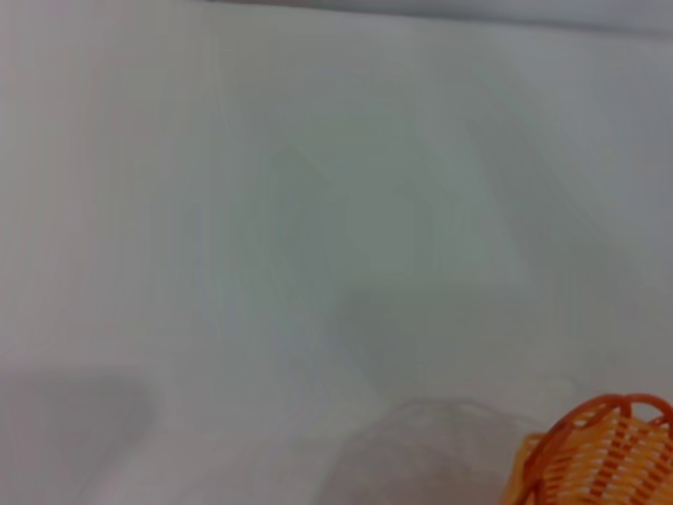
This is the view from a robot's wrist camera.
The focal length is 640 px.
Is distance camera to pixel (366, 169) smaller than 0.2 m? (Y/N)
N
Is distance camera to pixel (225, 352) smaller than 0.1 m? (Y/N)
N
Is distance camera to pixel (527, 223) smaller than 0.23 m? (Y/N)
N
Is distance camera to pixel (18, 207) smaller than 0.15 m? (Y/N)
N
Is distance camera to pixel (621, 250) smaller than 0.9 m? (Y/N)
Y
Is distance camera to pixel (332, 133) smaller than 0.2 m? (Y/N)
N
